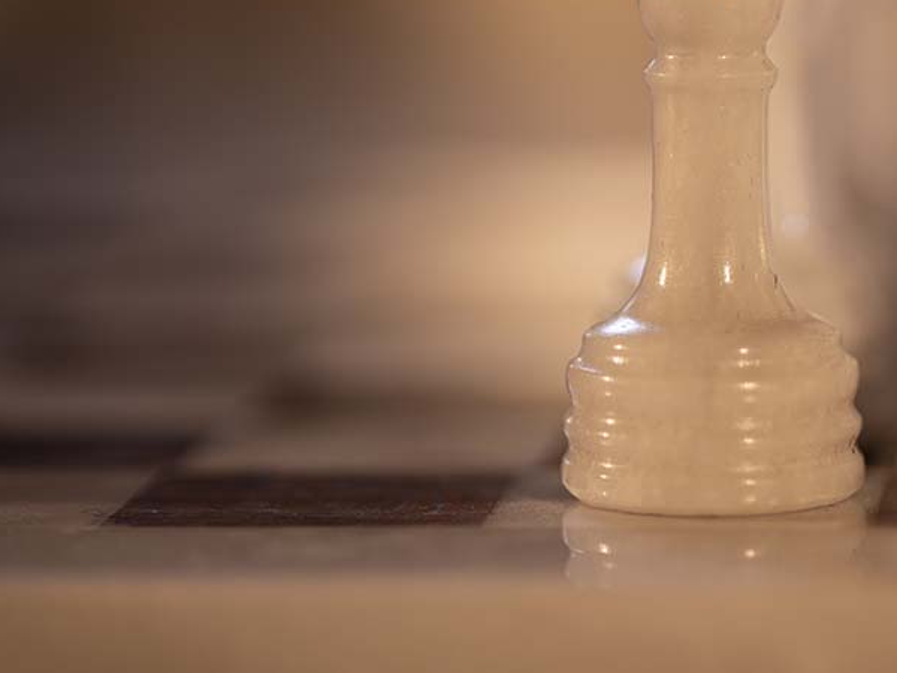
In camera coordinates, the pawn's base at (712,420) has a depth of 26 centimetres.
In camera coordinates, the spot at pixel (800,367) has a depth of 27 centimetres.
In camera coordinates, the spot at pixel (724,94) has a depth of 27 centimetres.
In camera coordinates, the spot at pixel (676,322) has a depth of 27 centimetres.
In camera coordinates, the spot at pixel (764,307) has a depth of 27 centimetres.
